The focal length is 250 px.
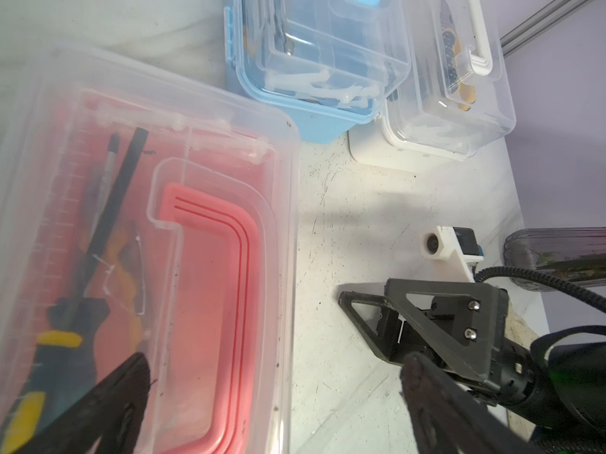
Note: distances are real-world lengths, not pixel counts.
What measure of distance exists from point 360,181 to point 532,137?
1.645 ft

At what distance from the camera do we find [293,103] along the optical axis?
0.761 ft

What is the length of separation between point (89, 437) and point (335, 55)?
255 mm

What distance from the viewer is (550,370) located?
0.215 meters

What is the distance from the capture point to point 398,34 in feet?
0.819

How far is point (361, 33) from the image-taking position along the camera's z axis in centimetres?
23.3

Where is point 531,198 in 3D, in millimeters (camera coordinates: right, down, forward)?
(494, -60, 601)

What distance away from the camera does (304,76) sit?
0.212 meters

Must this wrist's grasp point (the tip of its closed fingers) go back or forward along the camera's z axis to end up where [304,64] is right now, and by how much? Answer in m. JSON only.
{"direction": "forward", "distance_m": 0.106}

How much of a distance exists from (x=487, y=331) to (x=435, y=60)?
279mm

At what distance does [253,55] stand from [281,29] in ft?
0.110

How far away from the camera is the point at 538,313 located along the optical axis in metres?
0.515

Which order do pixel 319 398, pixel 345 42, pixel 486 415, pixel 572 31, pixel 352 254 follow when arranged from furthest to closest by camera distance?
pixel 572 31 > pixel 352 254 > pixel 319 398 > pixel 345 42 > pixel 486 415

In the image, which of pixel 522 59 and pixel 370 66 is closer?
pixel 370 66

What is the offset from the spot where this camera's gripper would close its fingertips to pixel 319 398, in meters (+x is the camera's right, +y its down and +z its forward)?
(0.025, 0.121, 0.178)

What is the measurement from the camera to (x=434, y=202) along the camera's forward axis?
1.404ft

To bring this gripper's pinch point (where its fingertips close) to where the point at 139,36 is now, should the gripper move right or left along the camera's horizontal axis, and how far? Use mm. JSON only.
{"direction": "left", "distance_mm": 163}

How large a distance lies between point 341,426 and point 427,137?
32.2cm

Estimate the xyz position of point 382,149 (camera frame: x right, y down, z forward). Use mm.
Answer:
(96, -90, 323)

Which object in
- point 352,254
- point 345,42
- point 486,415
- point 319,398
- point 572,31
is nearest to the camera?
point 486,415

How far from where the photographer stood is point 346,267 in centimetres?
31.9

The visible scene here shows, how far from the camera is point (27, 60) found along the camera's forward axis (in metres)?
0.199

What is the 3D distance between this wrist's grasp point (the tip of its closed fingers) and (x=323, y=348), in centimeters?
20.7

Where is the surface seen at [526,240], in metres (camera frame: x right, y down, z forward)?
(0.393, 0.023, 0.489)

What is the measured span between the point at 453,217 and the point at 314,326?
1.010 feet

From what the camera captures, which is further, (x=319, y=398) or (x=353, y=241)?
(x=353, y=241)

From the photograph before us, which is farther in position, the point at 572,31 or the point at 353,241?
the point at 572,31
